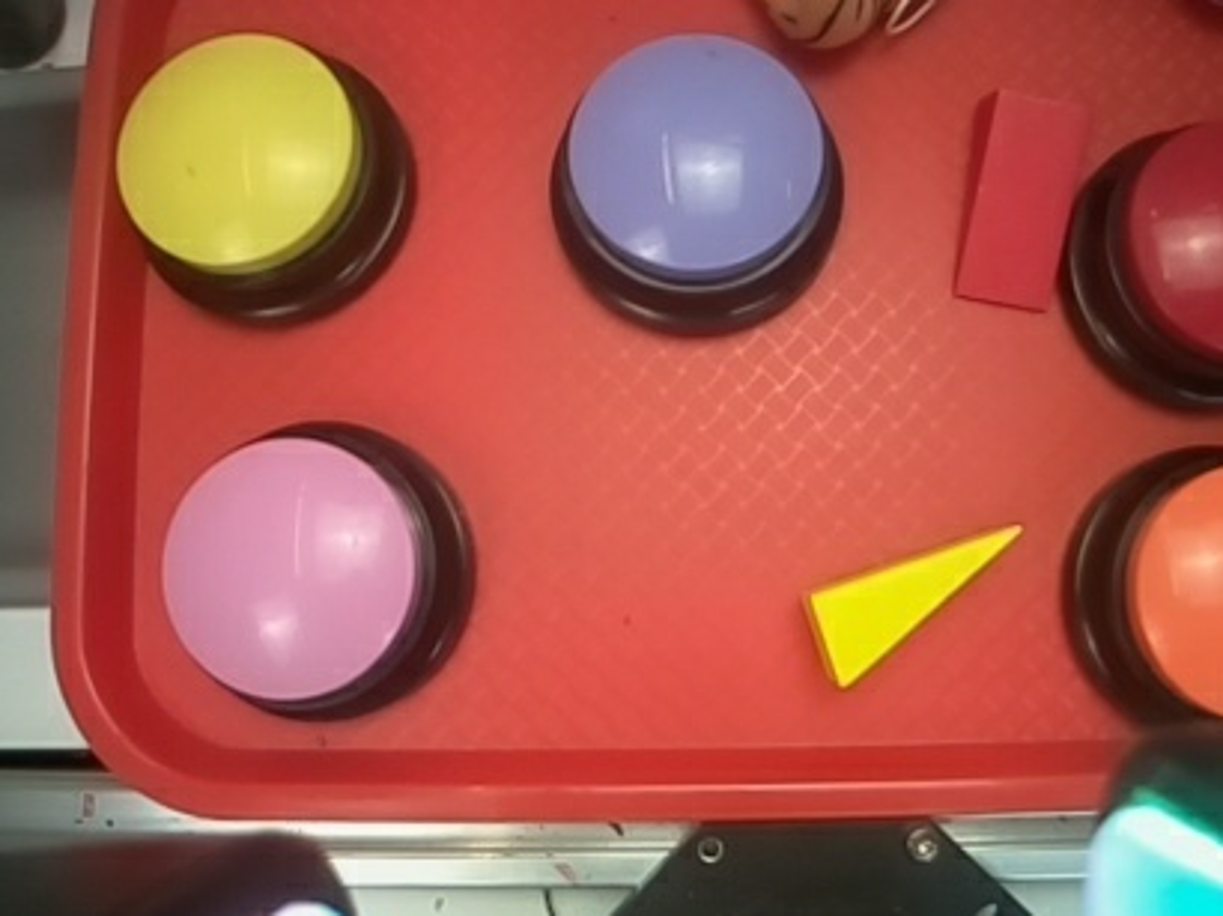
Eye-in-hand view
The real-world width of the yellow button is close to 6.8 centimetres.
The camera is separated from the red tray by 29.4 centimetres.
